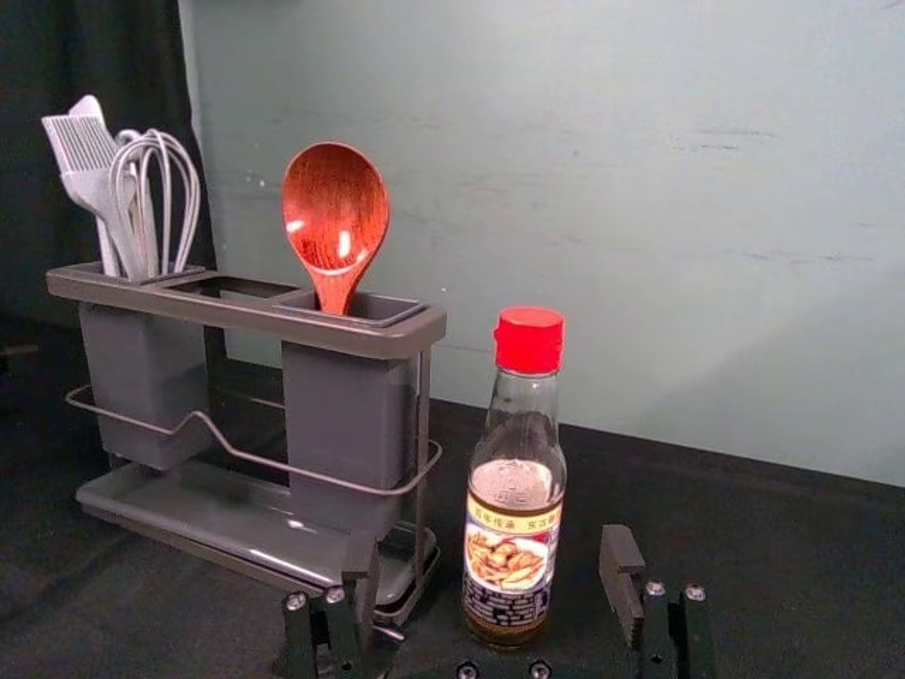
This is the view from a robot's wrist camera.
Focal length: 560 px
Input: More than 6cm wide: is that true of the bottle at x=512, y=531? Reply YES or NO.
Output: NO
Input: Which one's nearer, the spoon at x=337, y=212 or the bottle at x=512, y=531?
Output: bottle
